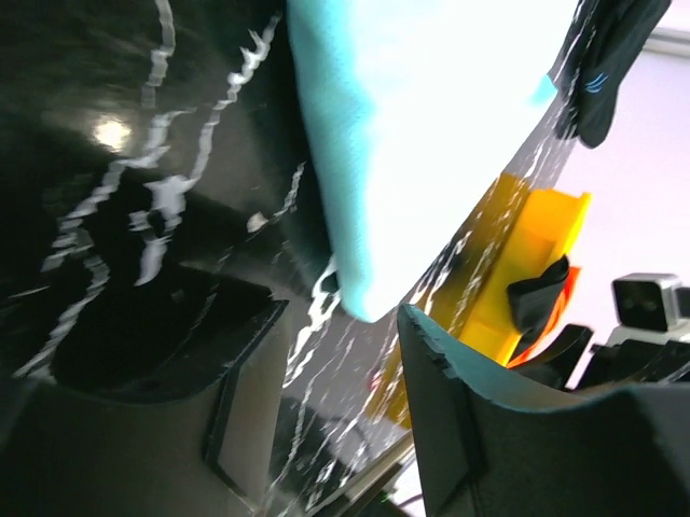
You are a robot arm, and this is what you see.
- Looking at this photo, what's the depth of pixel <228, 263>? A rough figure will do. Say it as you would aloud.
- Twelve centimetres
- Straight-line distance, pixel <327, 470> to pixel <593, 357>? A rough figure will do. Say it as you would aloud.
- Twenty-three centimetres
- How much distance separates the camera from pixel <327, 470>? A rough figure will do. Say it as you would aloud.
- Thirty centimetres
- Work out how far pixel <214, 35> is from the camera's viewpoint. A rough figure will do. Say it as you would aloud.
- Nine centimetres
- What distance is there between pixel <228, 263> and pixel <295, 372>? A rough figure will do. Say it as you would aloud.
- Eight centimetres
